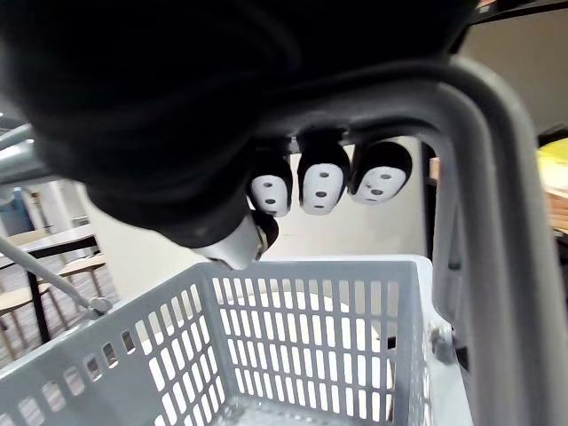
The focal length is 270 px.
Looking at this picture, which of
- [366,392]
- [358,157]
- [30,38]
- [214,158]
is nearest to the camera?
[30,38]

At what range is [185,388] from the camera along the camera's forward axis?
29.3 cm

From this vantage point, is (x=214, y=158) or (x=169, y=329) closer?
(x=214, y=158)

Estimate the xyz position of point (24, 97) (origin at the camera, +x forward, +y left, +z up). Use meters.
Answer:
(0.047, 0.045, 0.022)

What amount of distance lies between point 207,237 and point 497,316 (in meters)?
0.068

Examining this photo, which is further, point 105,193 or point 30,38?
point 105,193

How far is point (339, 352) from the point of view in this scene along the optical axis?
274mm

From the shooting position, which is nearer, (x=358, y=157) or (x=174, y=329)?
(x=358, y=157)

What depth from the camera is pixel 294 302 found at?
281 mm

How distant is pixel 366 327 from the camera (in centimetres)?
25.8

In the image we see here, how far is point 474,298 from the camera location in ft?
0.157

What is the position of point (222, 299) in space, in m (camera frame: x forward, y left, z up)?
(0.324, 0.066, -0.092)

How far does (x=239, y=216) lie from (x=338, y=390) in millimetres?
284

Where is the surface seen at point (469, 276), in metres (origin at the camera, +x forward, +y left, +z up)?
(0.049, -0.035, -0.010)

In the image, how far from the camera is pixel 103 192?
0.061 metres

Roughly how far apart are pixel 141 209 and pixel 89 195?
0.013 metres

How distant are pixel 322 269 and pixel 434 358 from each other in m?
0.147

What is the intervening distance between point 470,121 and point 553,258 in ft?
0.087

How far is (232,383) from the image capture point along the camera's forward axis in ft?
1.135

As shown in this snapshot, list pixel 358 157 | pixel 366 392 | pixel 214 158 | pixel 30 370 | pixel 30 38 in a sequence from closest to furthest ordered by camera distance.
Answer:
pixel 30 38, pixel 214 158, pixel 358 157, pixel 30 370, pixel 366 392

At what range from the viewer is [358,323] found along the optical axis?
267mm

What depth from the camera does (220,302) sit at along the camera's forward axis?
0.325 m
